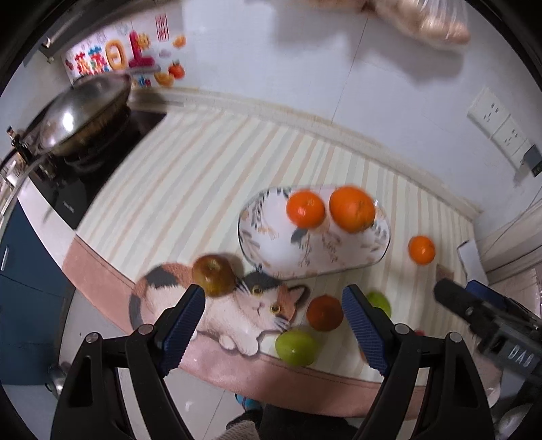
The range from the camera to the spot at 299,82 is 14 inches.
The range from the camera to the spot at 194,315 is 4 inches.
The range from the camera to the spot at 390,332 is 3 inches.
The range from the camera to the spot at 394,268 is 14 inches.
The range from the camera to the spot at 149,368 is 2 inches.
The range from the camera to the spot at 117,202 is 14 inches.
